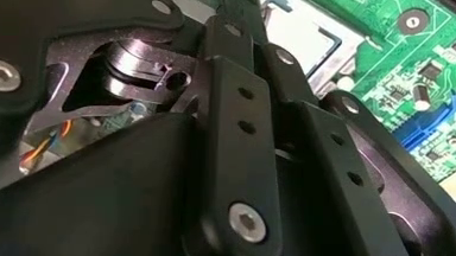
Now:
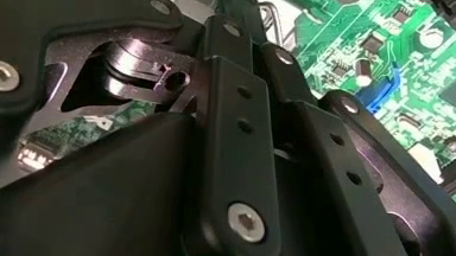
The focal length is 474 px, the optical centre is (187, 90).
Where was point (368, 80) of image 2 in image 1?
[427, 105]
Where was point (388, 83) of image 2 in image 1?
[447, 109]
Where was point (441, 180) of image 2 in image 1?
out of view
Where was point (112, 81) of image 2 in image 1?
moved
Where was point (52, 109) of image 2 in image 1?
on the gripper
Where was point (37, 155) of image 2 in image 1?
hidden
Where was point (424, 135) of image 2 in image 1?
out of view
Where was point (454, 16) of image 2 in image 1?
out of view
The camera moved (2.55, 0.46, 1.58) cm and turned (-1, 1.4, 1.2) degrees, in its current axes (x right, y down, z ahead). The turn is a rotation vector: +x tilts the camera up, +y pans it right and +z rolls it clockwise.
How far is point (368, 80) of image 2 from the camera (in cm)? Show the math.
Same point in image 1: (427, 105)
Lens distortion: small
With the camera's turn undone = (427, 105) rotated by (1, -1.4, -1.2) degrees = (413, 92)
Disparity in x = 413 − 368 = 45 px
Pixels from centre = 413 − 187 = 226 px
Depth = (focal length × move right − pixels from centre × move ahead) / disparity = (474 × 2.55 − 226 × 1.58) / 45 = (1208.7 − 357.08) / 45 = 851.62 / 45 = 18.9 cm
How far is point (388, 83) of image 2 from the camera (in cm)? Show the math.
Same point in image 1: (447, 109)
Lens distortion: small
With the camera's turn undone = (447, 109) rotated by (1, -1.4, -1.2) degrees = (432, 95)
Disparity in x = 432 − 388 = 44 px
Pixels from centre = 432 − 187 = 245 px
Depth = (focal length × move right − pixels from centre × move ahead) / disparity = (474 × 2.55 − 245 × 1.58) / 44 = (1208.7 − 387.1) / 44 = 821.6 / 44 = 18.7 cm
